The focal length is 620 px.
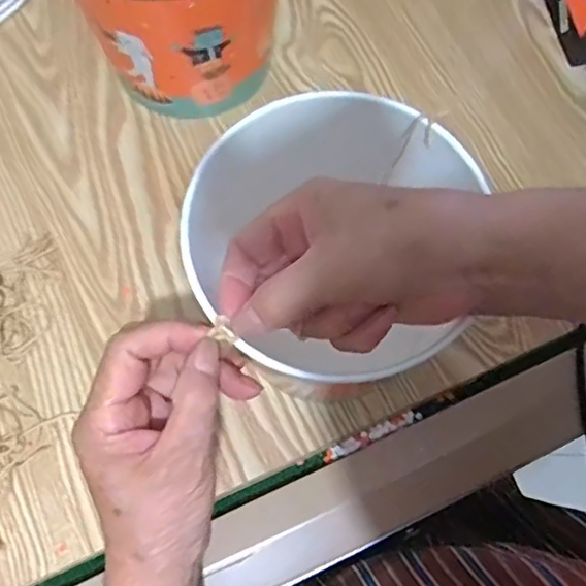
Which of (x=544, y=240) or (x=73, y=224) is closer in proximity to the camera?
(x=544, y=240)

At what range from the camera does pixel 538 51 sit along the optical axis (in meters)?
0.546

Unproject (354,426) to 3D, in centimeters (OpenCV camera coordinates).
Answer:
(4.3, 9.4, 42.1)

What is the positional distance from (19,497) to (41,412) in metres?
0.057

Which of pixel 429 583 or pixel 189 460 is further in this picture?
pixel 429 583

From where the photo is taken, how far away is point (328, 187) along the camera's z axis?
0.283 m

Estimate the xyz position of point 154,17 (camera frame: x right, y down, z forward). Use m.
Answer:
(-0.085, -0.169, 0.412)

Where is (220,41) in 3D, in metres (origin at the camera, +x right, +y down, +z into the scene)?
(-0.048, -0.167, 0.442)

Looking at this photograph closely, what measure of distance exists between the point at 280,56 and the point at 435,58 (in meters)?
0.131

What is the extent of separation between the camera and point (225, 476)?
406 mm

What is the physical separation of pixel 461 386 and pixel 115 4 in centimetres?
33.5

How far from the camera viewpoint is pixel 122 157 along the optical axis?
501mm

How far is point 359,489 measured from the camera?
0.642 metres

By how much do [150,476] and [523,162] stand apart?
38.1 centimetres

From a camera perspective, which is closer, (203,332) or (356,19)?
(203,332)

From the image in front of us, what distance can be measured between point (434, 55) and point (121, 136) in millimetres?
269

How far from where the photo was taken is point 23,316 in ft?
1.470

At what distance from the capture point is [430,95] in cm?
52.8

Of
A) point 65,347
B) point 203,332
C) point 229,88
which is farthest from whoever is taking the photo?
point 229,88

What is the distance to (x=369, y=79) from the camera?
0.534 metres

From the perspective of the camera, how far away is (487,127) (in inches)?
20.18

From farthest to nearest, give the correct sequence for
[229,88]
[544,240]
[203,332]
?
[229,88]
[203,332]
[544,240]

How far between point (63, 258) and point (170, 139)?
127 mm
